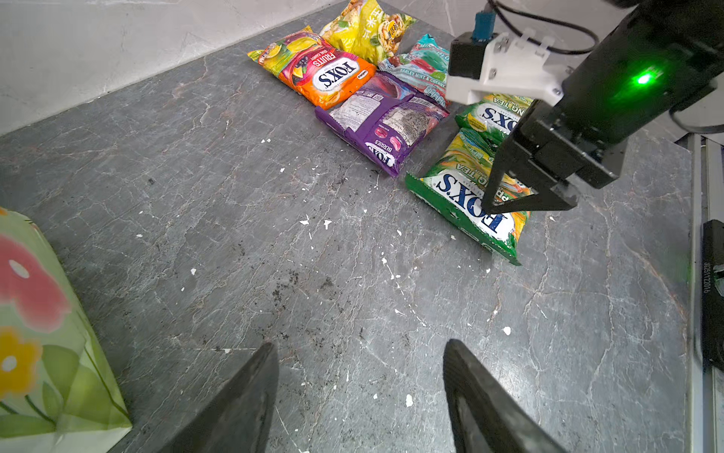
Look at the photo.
Still short of the green snack packet located at column 451, row 187 after the jaws advance 390 mm straight ahead?
Options: No | Yes
-> No
What's the straight-line gap from fingertip to the purple packet located at column 385, row 118?
Options: 50 mm | 286 mm | 90 mm | 160 mm
-> 286 mm
vertical offset of the bag located at column 64, row 411 from the tool axis in the gripper's frame?
Options: 68 mm down | 68 mm up
-> 68 mm down
